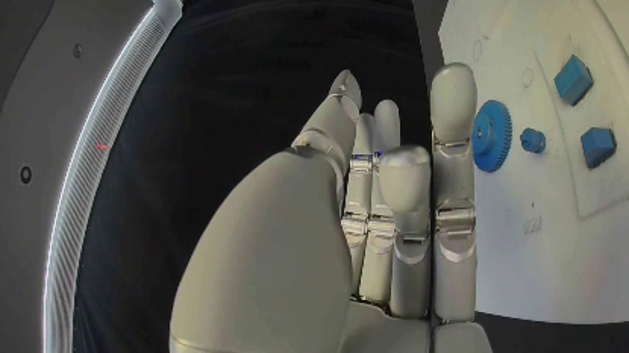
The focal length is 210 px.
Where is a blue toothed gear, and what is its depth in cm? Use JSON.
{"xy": [491, 124], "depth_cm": 15.7}
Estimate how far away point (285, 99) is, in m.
0.82
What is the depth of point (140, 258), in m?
0.71
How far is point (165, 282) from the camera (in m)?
0.67
